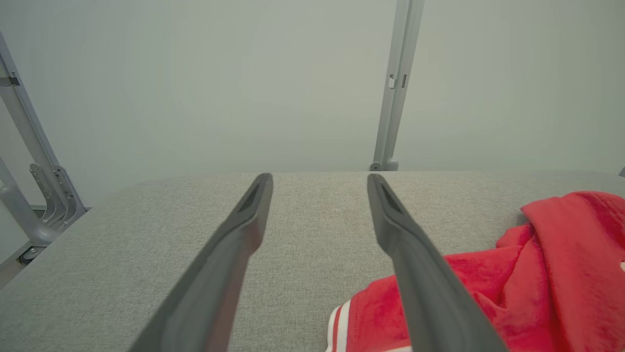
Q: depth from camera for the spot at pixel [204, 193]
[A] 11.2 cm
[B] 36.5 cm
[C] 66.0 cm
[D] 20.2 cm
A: [B] 36.5 cm
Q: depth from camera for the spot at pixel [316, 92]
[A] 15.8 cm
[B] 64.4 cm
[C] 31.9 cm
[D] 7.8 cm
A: [B] 64.4 cm
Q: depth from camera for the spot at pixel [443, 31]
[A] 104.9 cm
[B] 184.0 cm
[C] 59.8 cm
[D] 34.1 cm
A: [C] 59.8 cm
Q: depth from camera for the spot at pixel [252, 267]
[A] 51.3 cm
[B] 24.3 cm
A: [B] 24.3 cm
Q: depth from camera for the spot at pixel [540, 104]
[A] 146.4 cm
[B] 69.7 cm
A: [B] 69.7 cm
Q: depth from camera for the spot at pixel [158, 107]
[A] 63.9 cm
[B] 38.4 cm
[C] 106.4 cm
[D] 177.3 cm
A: [A] 63.9 cm
